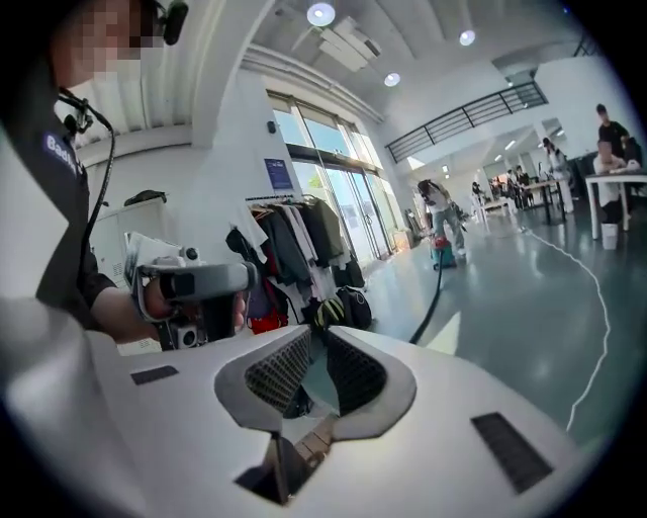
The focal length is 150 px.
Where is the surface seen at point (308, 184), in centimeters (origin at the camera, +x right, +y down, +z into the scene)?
(-23.7, -124.0, 254.0)

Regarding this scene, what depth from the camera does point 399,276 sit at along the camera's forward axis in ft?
7.637

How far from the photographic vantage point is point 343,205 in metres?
3.017

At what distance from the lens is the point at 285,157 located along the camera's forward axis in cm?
188.5

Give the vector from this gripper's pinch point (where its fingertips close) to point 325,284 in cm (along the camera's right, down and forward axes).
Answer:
(4.4, 34.5, 185.0)

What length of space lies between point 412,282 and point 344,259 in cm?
114.6

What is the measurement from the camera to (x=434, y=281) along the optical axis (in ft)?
5.563

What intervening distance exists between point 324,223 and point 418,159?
202.74 inches

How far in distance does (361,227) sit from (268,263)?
100.16 inches

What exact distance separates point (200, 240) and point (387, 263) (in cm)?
345.7

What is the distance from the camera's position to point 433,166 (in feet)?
14.169

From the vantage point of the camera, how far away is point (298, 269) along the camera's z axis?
1.194m

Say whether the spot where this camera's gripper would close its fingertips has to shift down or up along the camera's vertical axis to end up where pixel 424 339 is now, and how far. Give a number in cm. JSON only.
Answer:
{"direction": "down", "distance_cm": 59.5}

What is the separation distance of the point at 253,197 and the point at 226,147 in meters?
0.818

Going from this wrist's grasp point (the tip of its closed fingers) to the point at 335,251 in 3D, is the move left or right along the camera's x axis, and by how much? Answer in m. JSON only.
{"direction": "right", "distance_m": 0.137}

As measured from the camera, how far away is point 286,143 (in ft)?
7.556

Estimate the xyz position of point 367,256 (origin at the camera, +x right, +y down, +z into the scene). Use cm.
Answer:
(101.0, 4.5, 329.1)

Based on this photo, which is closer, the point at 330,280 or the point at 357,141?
the point at 330,280

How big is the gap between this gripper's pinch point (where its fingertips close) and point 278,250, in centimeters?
118.4

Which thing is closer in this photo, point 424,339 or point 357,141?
point 424,339

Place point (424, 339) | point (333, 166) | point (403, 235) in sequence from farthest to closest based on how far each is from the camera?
point (403, 235)
point (333, 166)
point (424, 339)

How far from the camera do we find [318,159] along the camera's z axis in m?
2.687

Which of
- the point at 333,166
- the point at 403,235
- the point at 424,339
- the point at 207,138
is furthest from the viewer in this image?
the point at 403,235

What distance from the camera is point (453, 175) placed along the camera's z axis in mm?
5084

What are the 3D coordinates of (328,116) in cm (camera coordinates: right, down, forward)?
(16.9, -394.9, 345.7)

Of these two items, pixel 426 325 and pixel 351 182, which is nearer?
pixel 426 325

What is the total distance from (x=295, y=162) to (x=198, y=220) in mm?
1934
